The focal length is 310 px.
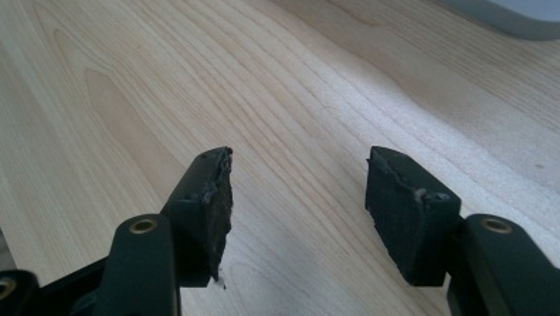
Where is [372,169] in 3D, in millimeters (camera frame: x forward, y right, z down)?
(96, 29, 4)

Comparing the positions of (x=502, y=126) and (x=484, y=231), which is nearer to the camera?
(x=484, y=231)

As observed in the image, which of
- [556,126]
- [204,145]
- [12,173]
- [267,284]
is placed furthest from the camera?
[12,173]

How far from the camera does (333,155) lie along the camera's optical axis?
0.14 meters

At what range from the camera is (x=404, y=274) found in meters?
0.08

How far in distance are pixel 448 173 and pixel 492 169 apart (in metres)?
0.01

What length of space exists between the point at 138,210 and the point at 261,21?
0.416 feet

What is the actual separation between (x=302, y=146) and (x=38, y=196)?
19.2 centimetres

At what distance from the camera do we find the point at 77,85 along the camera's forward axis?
215 millimetres

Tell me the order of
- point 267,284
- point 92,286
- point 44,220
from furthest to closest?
point 44,220 → point 267,284 → point 92,286

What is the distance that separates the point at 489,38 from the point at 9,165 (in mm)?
313

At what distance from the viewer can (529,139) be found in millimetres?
115

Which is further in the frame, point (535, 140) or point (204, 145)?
point (204, 145)

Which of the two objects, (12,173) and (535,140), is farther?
(12,173)

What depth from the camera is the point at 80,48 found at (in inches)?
8.73

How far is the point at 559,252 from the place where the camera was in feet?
0.35

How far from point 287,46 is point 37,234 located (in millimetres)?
204

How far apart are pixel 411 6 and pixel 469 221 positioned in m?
0.11

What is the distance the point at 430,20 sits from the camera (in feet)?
0.44

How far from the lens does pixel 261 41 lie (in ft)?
0.54

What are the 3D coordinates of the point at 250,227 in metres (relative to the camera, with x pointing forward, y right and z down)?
(0.148, -0.014, 0.033)

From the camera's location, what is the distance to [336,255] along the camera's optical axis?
0.13m

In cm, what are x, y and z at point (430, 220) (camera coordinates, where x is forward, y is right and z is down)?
(6.9, 3.4, 1.4)
